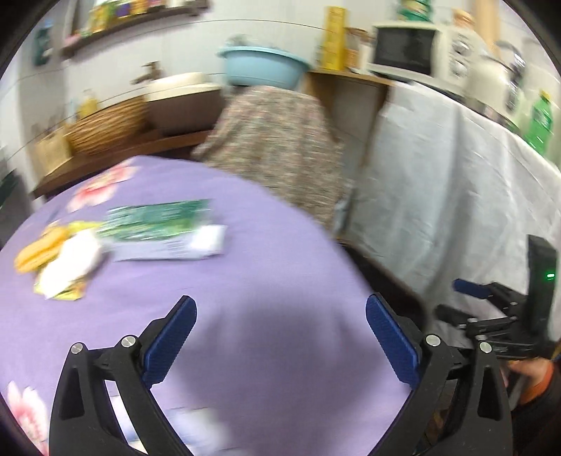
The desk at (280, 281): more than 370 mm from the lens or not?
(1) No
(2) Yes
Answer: 1
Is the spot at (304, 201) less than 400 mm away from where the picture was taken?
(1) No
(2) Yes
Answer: 1
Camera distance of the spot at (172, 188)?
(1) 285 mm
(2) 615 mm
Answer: 1
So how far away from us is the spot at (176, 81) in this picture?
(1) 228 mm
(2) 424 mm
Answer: 2
